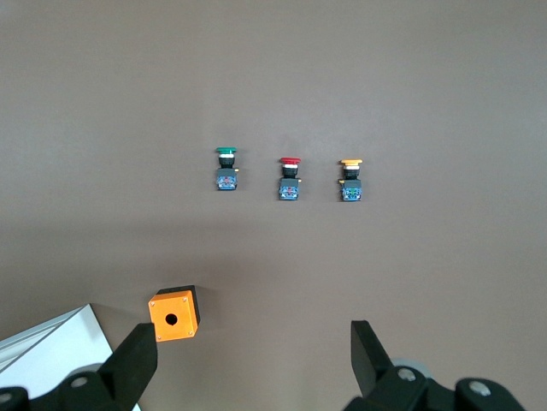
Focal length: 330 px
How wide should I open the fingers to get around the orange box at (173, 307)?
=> 8.3 cm
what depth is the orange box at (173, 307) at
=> 59.5 cm
